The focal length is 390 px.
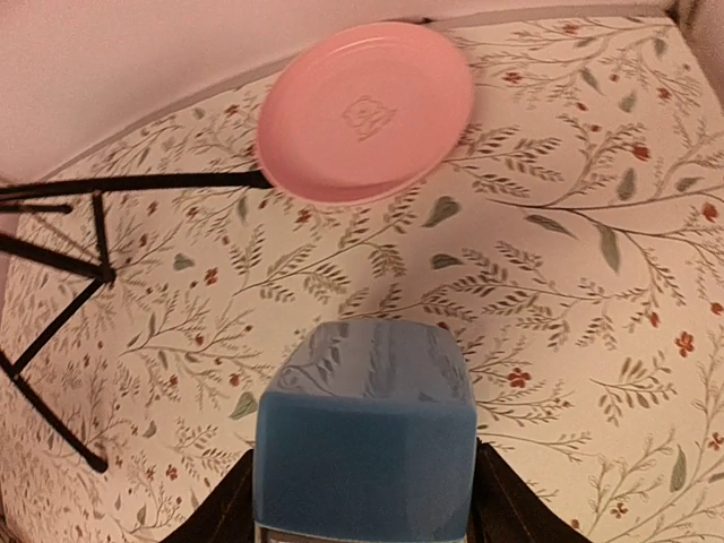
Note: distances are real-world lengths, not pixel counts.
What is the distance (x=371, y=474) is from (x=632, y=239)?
26.1 cm

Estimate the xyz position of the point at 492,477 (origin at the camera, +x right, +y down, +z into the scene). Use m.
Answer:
(0.029, 0.046, 0.074)

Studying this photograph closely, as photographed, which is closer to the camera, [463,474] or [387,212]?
[463,474]

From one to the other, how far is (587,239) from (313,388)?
0.804 feet

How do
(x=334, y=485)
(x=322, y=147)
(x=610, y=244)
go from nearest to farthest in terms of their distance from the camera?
1. (x=334, y=485)
2. (x=610, y=244)
3. (x=322, y=147)

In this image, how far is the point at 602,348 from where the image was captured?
22.3 centimetres

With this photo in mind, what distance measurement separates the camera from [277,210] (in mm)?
337

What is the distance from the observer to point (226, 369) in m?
0.32

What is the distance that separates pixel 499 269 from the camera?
26.1cm

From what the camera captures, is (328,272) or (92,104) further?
(92,104)

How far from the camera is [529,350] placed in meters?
0.24

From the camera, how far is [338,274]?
30.2 cm

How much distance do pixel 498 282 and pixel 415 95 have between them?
176mm

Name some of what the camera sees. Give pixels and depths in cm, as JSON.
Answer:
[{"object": "metronome", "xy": [364, 441], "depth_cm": 6.7}]

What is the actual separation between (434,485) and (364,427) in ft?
0.06

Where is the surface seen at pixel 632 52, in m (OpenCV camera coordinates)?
(0.251, -0.202, 0.258)

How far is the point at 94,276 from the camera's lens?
0.35m

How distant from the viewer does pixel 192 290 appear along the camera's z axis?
0.35m
